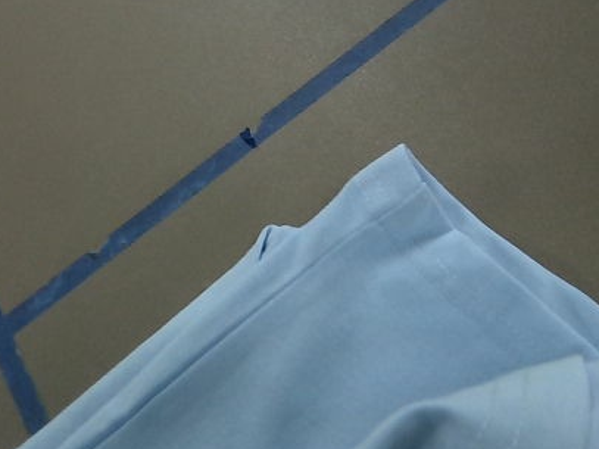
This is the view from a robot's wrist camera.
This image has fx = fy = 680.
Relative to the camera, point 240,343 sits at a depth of 24.4 centimetres.
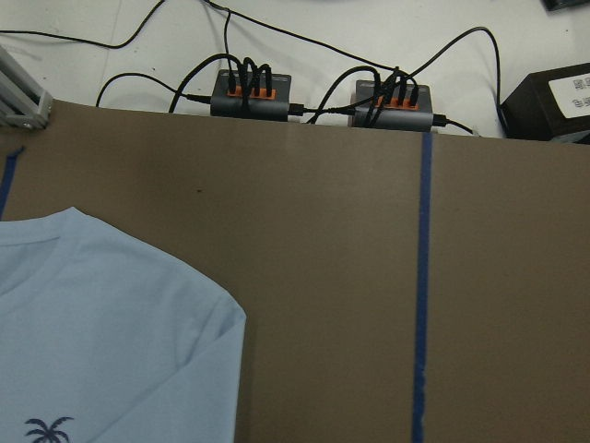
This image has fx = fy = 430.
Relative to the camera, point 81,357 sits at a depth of 36.7 centimetres.
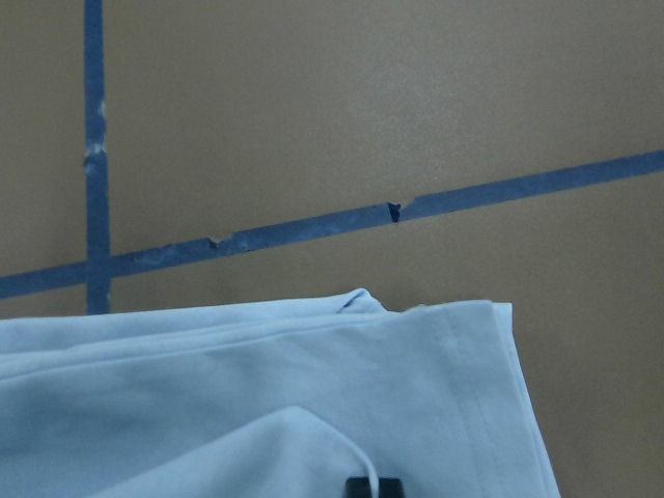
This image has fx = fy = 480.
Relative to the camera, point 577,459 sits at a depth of 16.6 centimetres.
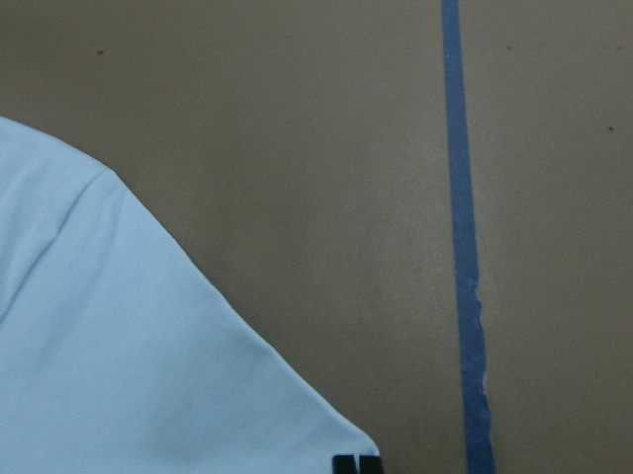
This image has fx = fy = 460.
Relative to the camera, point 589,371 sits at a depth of 17.9 centimetres.
